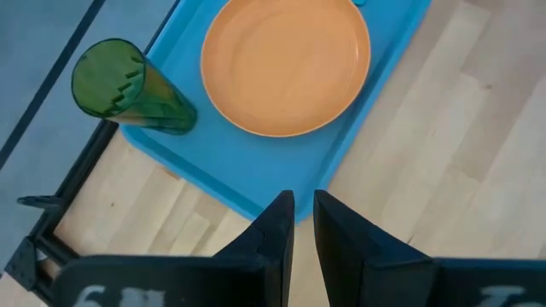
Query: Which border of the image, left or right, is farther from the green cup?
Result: right
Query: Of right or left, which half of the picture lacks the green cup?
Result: right
